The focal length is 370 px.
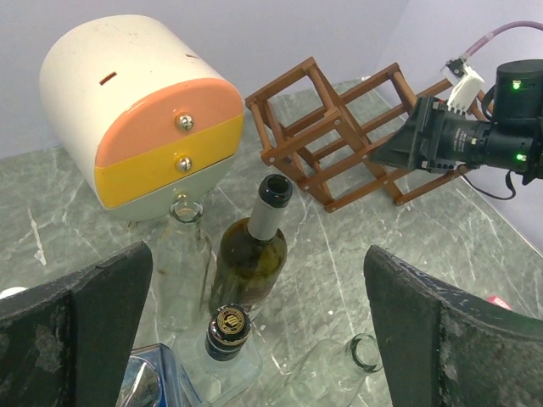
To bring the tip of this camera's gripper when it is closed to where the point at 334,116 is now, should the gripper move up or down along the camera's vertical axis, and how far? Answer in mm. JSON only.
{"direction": "up", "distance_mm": 135}

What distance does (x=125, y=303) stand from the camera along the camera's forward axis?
0.402 ft

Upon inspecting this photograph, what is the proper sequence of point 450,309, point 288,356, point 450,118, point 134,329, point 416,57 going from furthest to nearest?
1. point 416,57
2. point 288,356
3. point 450,118
4. point 134,329
5. point 450,309

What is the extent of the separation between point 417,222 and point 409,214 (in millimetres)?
21

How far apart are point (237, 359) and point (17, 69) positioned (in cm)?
52.0

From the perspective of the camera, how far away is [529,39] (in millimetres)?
694

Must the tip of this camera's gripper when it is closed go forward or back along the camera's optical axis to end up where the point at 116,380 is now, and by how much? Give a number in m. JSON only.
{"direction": "back", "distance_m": 0.032}

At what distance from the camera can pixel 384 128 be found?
868 millimetres

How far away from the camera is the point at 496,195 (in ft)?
2.750

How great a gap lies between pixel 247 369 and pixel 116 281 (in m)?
0.221

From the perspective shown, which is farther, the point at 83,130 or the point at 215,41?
the point at 215,41

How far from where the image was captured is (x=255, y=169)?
0.716 metres

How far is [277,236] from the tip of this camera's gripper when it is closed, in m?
0.230

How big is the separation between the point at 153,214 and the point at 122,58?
8.96 inches

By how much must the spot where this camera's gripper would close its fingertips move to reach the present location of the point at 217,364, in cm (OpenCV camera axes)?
(-3.6, 10.6, 13.3)

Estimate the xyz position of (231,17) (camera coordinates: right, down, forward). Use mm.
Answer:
(-71, -330, 647)

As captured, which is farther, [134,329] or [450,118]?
[450,118]

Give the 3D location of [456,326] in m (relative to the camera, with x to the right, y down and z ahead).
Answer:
(0.038, 0.025, 0.074)

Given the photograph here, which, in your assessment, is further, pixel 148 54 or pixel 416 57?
pixel 416 57

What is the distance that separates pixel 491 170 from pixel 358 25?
1.479ft

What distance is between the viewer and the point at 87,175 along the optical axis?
0.452 m

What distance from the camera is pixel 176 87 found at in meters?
0.423

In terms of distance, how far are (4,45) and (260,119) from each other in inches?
14.26

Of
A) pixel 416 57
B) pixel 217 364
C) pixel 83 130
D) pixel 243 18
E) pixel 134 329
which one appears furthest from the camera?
pixel 416 57

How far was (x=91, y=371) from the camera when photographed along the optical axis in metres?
0.100

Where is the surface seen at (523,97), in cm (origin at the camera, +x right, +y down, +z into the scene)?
(27.6, -11.6, 39.8)

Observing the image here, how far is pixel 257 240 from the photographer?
0.363 metres
